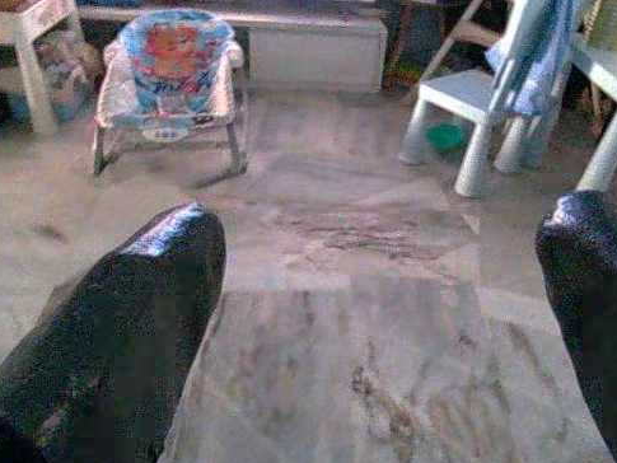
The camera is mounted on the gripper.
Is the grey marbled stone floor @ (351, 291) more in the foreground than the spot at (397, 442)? No
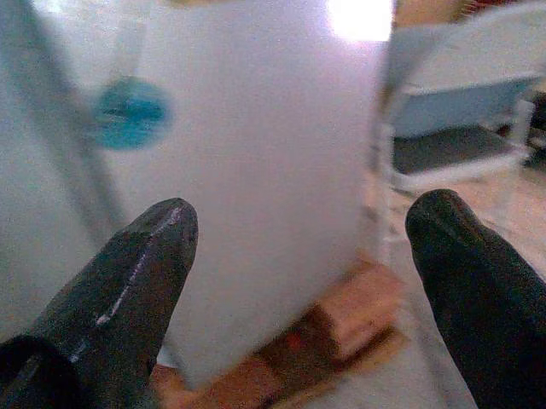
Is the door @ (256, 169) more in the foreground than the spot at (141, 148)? No
